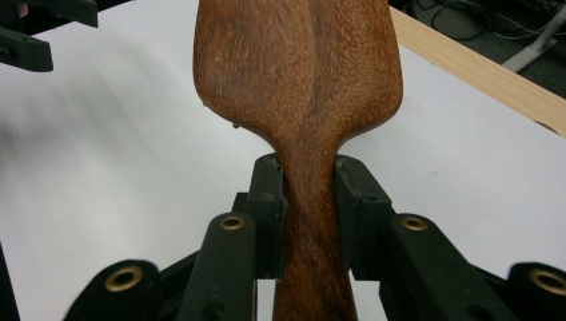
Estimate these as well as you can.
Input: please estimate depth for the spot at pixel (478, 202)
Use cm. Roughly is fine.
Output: About 27 cm from the camera.
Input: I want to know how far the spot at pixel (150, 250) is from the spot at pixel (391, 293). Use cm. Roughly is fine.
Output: Best guess: 24 cm.
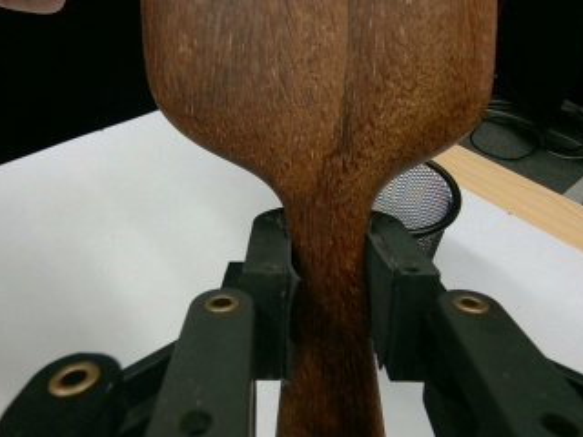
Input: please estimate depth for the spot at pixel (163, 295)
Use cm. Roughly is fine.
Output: About 31 cm from the camera.
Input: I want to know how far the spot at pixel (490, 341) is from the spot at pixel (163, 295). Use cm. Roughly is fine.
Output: Best guess: 28 cm.
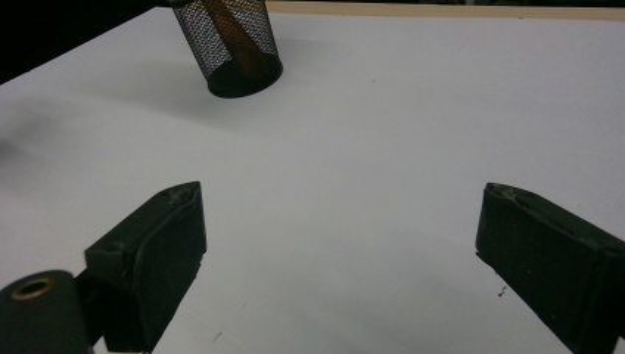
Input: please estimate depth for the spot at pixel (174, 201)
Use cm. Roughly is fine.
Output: About 8 cm from the camera.
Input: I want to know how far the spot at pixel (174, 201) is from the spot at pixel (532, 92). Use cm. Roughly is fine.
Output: Best guess: 27 cm.
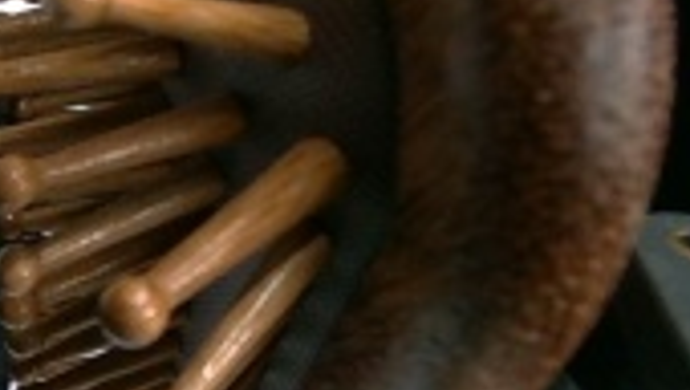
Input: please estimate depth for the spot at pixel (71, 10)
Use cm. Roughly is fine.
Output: About 6 cm from the camera.
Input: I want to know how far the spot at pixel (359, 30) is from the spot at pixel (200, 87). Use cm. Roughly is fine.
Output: Best guess: 2 cm.
